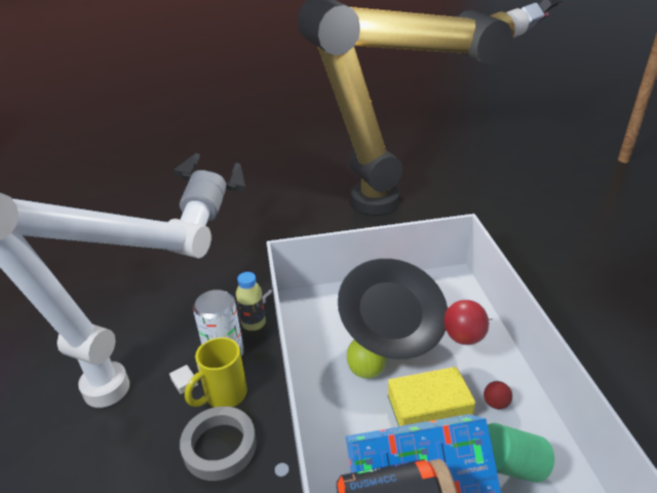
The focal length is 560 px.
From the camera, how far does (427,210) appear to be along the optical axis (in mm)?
1303

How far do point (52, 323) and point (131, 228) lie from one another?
16.7 cm

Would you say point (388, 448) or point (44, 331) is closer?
point (388, 448)

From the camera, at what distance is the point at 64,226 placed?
707 mm

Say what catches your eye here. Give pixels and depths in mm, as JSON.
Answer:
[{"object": "plate", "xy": [392, 308], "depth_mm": 926}, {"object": "bottle", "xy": [249, 302], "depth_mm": 967}, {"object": "mug", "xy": [219, 380], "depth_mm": 832}, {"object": "block", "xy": [182, 378], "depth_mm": 903}]

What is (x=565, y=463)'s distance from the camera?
77.4 centimetres

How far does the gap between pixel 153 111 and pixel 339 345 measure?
122.0cm

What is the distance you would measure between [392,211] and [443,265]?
0.759 feet

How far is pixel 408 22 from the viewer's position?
106.3 cm

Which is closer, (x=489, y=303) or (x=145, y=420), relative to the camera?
(x=145, y=420)

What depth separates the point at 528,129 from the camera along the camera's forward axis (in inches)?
63.91

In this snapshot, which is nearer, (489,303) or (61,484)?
(61,484)

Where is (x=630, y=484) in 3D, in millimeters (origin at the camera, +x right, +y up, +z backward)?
(371, -291, -682)

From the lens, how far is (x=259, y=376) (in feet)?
3.02

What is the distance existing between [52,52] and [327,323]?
2055 mm

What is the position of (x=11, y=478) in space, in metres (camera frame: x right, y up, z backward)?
(-0.450, -0.329, -0.790)

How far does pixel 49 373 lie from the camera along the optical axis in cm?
94.4

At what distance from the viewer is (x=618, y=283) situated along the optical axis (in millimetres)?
1073
